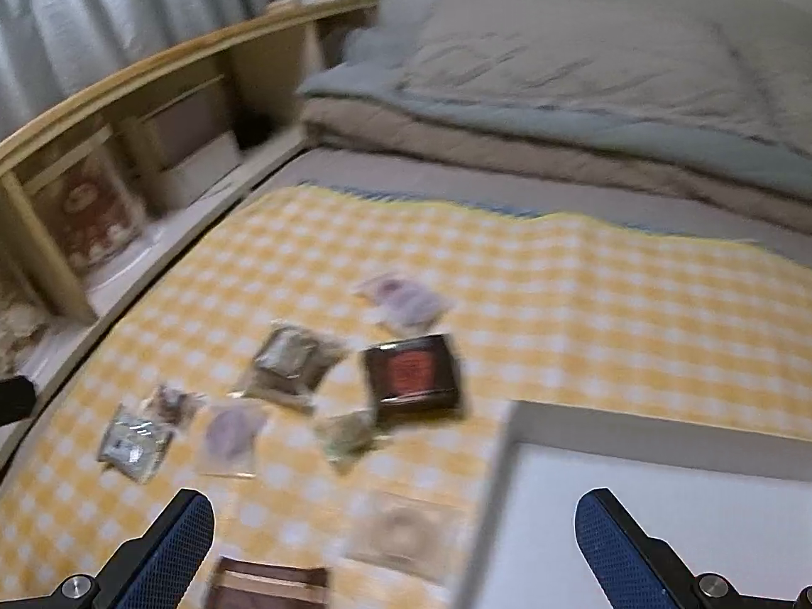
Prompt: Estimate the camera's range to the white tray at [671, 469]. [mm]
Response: around 272 mm

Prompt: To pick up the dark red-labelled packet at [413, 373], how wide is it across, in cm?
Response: around 7.6 cm

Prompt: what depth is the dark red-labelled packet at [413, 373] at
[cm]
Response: around 35.6 cm

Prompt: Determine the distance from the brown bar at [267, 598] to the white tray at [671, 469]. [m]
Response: around 0.304 m

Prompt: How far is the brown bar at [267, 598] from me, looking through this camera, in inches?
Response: around 10.3 in

